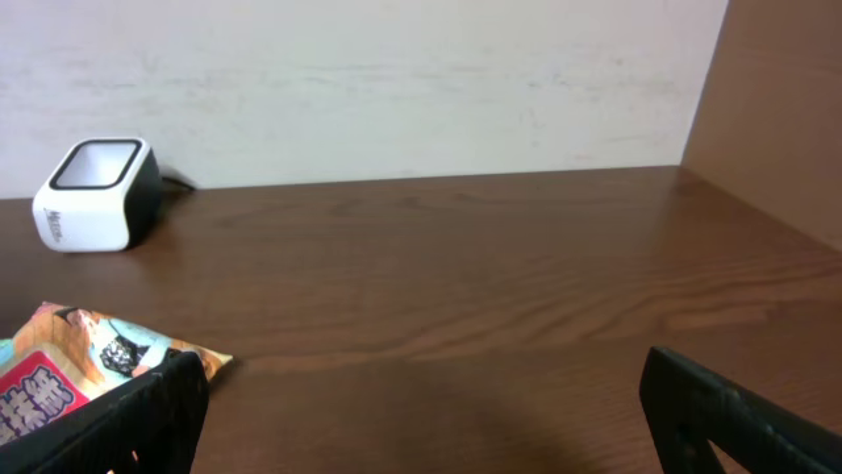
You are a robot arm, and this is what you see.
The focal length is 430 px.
Input: Left or right of the claw is the packet at (76, 350)?
Output: Left
Input: Find the distance between the packet at (76, 350) and the camera.
Output: 10.0 inches
